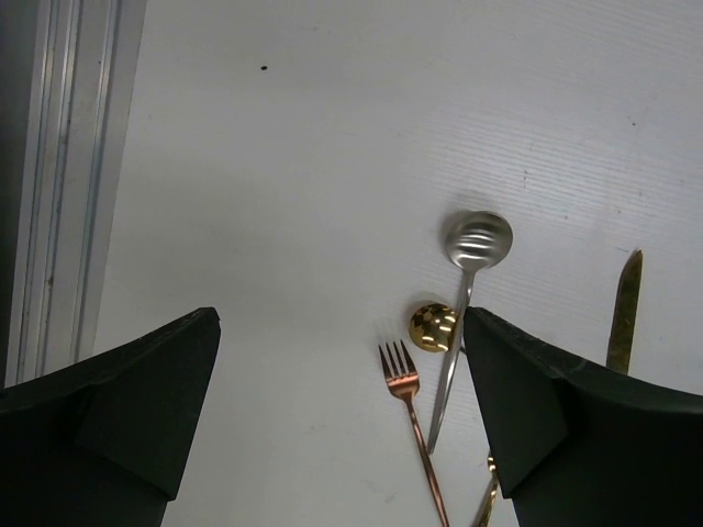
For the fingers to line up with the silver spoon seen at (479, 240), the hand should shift 9.7cm to the right.
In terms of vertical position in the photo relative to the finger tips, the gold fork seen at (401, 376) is further down.
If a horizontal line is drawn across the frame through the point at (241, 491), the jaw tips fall above it.
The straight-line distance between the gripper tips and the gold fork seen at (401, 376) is 21.9cm.
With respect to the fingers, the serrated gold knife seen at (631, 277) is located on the right.
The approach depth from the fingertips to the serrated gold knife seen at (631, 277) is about 12.4cm.
